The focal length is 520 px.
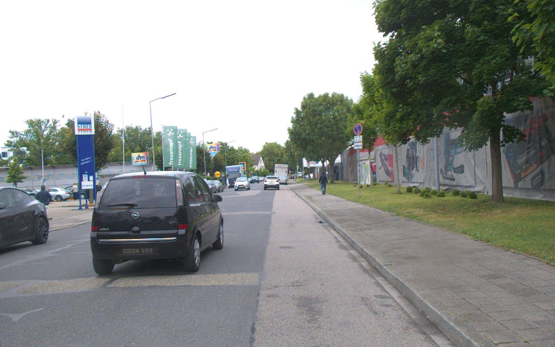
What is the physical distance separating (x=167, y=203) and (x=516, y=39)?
233 inches

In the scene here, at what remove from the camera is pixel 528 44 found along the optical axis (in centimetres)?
784

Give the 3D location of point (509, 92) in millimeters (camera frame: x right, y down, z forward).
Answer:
(6103, -2038, 13488)

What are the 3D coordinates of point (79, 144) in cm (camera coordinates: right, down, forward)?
(-1339, -187, 3504)

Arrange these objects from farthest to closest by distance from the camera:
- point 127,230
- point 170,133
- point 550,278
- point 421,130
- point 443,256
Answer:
point 170,133
point 421,130
point 443,256
point 127,230
point 550,278

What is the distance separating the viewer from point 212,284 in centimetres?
753

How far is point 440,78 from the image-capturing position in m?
14.4

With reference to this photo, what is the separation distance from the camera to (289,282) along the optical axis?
295 inches

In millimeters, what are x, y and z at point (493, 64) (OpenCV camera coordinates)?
(5624, -2700, 13323)

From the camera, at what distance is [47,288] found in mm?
7585

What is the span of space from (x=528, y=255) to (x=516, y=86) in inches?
268

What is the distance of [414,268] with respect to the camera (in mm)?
7836

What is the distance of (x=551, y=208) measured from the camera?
13.5 metres

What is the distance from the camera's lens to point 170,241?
763 cm

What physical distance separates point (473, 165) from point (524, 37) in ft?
54.8

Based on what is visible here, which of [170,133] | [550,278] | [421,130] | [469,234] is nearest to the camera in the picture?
[550,278]

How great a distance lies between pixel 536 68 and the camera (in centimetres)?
820

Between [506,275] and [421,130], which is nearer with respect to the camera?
[506,275]

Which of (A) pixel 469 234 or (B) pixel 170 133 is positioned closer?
(A) pixel 469 234

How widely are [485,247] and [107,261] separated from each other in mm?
6273

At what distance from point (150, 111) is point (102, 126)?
657 centimetres

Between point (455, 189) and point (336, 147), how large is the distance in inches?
1459
